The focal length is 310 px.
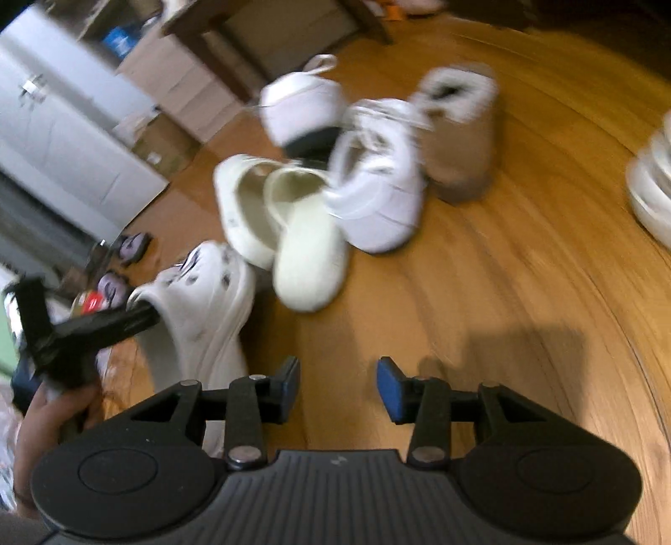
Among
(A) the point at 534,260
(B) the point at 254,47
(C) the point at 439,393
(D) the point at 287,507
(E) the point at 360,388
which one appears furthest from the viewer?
(B) the point at 254,47

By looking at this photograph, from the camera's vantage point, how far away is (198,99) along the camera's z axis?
41.03 inches

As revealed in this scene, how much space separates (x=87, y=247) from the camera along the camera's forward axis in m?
2.149

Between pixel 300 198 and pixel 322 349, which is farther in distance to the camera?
pixel 300 198

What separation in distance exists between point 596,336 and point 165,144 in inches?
57.15

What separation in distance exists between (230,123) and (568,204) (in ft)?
4.213

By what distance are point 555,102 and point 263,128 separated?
0.731 meters

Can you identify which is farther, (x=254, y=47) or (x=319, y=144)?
(x=254, y=47)

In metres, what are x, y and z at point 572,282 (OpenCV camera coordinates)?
(0.173, -0.007, 0.183)

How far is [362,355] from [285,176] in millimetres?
231

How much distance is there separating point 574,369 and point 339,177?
0.269 meters

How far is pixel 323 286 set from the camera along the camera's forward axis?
0.306 meters

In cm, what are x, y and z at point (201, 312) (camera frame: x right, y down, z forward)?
(-12.5, 1.9, 26.7)

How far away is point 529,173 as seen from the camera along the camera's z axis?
0.801 feet

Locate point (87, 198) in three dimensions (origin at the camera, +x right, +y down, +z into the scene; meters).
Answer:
(-1.468, -0.543, 1.327)

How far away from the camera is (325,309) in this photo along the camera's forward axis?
0.317 meters

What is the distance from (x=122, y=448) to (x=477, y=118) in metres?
0.294

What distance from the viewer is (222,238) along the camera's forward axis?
1.821 ft

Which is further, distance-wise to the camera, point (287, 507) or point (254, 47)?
point (254, 47)

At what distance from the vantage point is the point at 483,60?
372 millimetres

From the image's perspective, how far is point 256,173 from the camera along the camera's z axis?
40.4 centimetres

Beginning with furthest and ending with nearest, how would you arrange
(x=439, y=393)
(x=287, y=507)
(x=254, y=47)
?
1. (x=254, y=47)
2. (x=439, y=393)
3. (x=287, y=507)

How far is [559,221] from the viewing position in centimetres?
20.7
